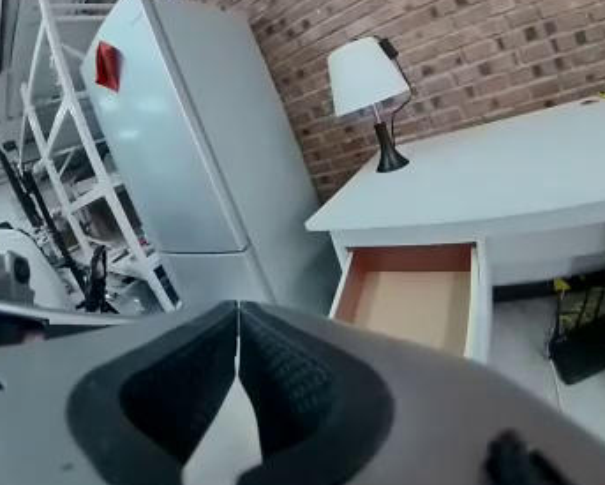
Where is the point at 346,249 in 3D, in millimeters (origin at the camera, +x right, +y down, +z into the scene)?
(113, 19, 715)

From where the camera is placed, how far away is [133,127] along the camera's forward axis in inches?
28.11

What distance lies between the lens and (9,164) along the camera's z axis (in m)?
1.14

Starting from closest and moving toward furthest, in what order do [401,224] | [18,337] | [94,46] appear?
[18,337]
[401,224]
[94,46]

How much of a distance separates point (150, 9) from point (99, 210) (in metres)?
2.00

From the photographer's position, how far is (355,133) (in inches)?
41.75

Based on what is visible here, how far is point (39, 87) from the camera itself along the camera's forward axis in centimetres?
99.9

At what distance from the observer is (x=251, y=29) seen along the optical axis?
947 millimetres

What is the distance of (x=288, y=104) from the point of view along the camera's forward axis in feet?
3.62

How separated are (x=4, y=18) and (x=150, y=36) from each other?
2.10 meters

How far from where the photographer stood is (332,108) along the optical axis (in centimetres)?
103.8

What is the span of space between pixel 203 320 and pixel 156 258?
117.9 centimetres

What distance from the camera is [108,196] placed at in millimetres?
922

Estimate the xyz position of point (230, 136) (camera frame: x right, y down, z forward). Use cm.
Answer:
(-21.8, -32.4, 75.9)

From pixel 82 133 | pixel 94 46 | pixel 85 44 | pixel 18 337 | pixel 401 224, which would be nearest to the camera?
pixel 18 337

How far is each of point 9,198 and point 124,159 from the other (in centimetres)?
444.1

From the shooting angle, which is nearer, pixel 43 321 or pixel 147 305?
pixel 43 321

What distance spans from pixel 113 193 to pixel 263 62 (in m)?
0.87

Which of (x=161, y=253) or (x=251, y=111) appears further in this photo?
(x=161, y=253)

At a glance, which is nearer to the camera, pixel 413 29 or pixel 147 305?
pixel 413 29

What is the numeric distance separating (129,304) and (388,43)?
172.1cm

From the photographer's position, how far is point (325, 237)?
50.58 inches

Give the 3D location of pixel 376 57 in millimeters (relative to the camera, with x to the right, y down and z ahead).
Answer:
(218, -462, 595)
